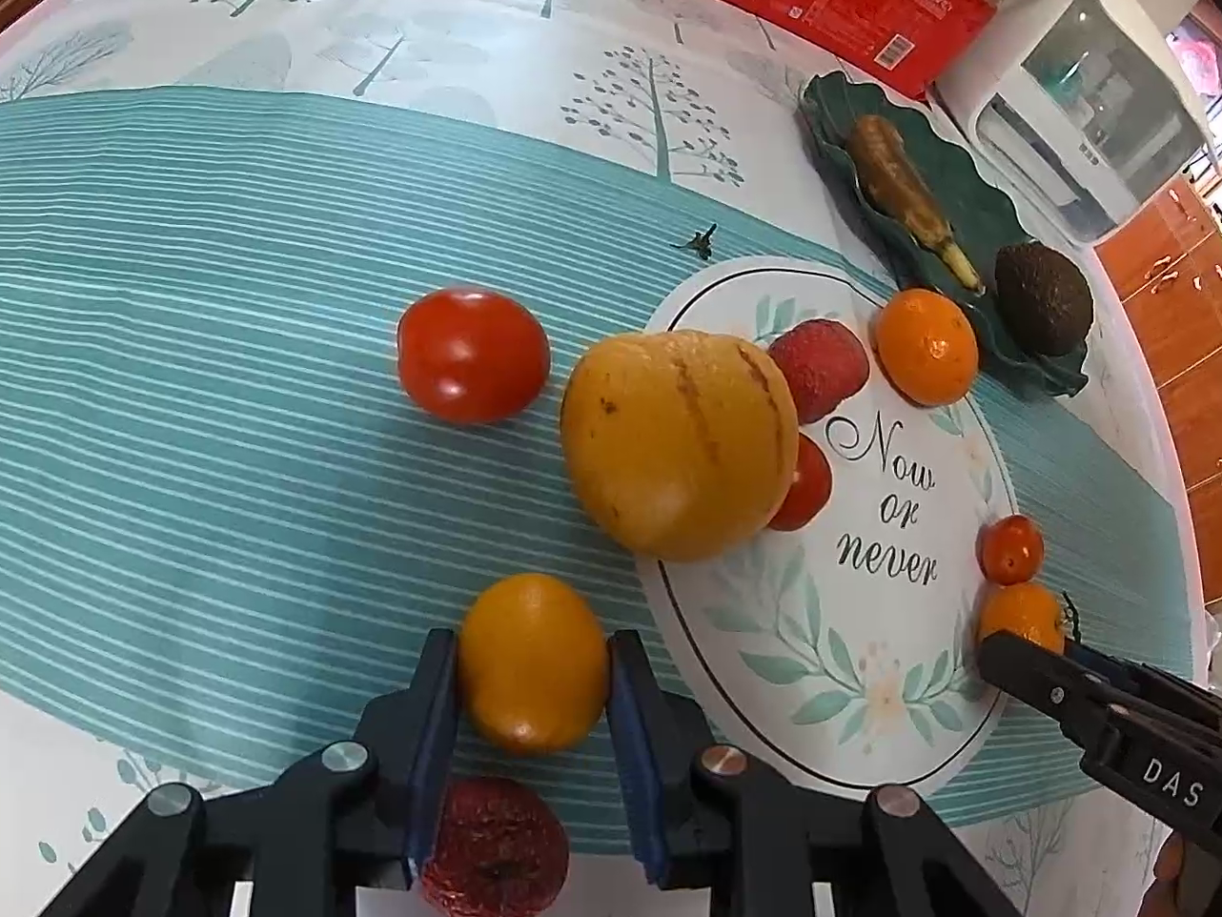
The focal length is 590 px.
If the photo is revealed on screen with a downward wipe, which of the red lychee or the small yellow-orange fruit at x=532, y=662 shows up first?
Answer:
the small yellow-orange fruit
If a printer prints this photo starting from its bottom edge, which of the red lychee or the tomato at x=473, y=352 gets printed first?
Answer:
the red lychee
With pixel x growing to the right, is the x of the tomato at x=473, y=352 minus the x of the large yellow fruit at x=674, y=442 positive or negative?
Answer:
negative
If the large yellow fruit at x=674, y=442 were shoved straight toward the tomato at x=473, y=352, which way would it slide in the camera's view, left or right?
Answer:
left
